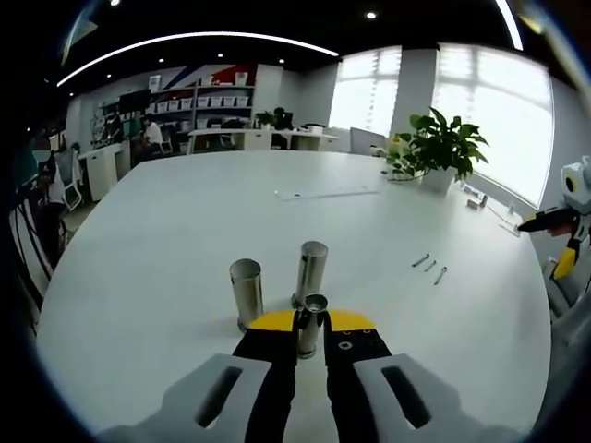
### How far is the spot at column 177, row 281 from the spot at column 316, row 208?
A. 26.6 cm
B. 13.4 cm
A. 26.6 cm

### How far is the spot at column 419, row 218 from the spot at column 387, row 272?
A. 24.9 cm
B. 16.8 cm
A. 24.9 cm

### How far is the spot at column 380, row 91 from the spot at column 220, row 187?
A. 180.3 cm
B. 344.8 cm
B. 344.8 cm

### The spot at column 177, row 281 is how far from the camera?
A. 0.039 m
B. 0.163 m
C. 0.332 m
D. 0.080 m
B. 0.163 m

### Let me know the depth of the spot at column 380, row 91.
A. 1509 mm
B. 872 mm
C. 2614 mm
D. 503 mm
C. 2614 mm

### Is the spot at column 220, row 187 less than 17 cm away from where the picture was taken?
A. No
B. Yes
A. No

